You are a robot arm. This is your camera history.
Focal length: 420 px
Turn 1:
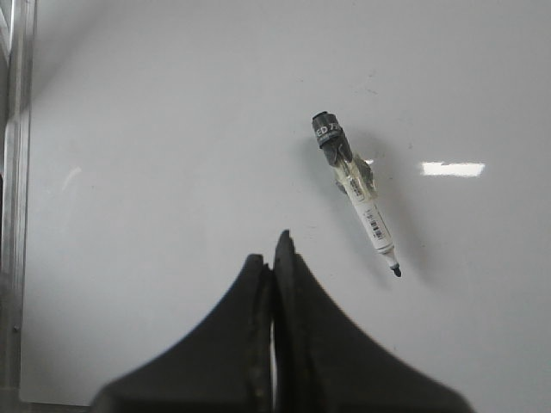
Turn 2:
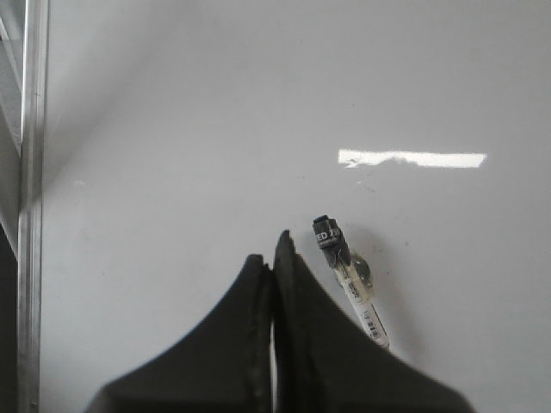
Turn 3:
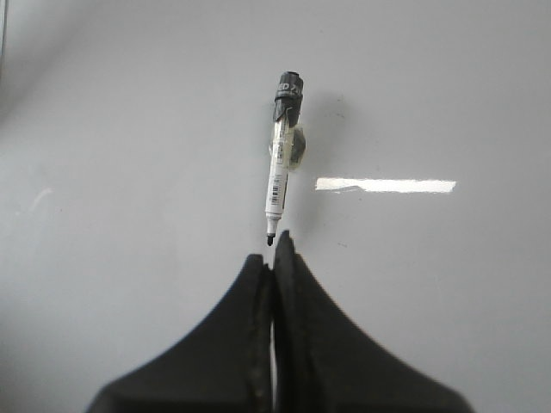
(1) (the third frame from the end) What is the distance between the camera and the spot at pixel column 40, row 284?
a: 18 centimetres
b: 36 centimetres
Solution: b
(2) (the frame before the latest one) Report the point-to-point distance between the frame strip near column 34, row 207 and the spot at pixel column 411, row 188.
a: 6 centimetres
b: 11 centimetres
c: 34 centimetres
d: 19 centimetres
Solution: c
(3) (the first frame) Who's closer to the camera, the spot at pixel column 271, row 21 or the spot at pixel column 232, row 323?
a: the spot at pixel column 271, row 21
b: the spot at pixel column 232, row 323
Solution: b
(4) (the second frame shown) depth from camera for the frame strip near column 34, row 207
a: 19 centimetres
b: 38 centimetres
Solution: b
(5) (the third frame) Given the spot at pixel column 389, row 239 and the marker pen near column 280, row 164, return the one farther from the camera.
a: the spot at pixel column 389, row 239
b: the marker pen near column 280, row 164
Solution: a
